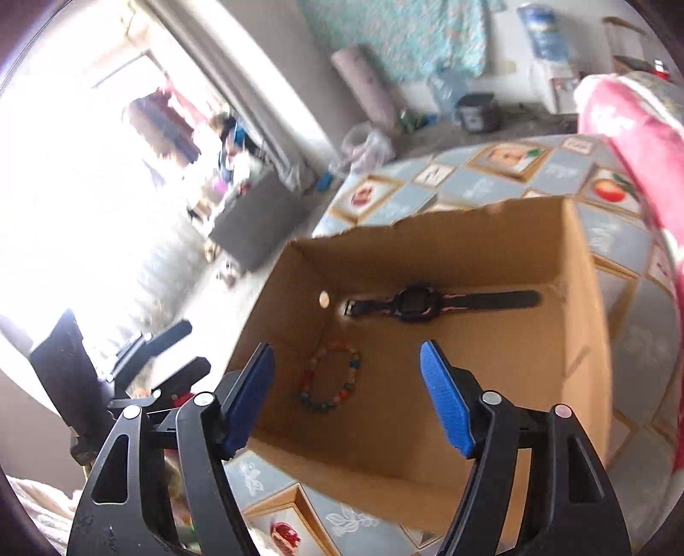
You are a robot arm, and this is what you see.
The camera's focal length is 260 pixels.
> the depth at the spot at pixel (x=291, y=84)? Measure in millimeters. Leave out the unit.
1271
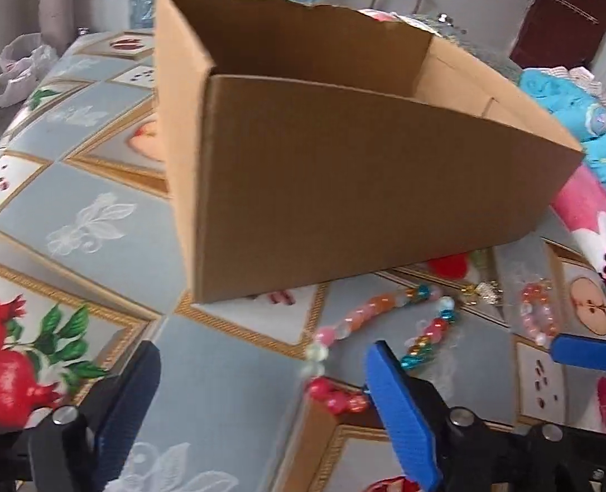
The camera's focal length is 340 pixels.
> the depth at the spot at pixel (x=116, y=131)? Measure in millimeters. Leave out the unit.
239
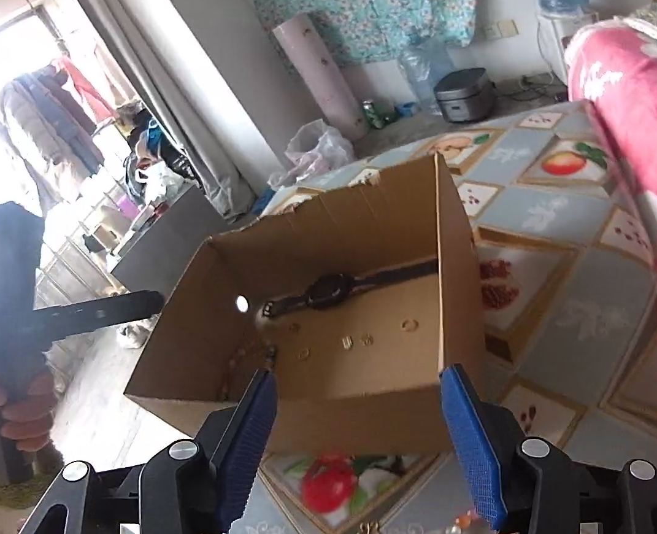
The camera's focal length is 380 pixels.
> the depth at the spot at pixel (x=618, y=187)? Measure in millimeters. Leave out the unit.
303
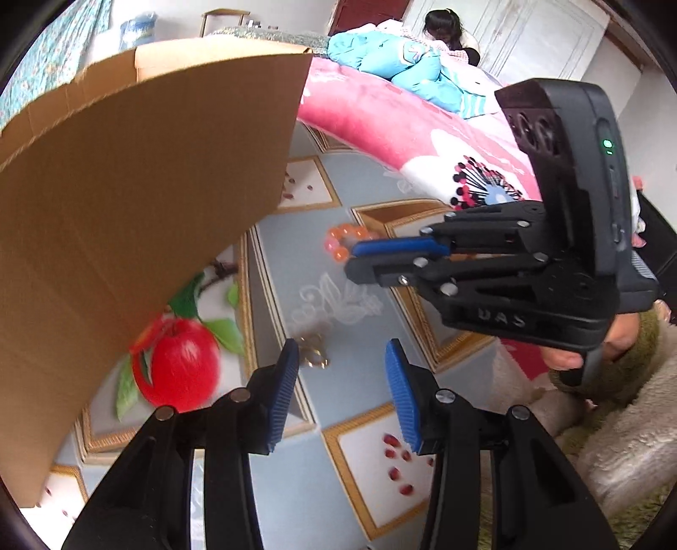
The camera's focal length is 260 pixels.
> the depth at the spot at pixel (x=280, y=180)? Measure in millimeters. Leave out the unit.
158
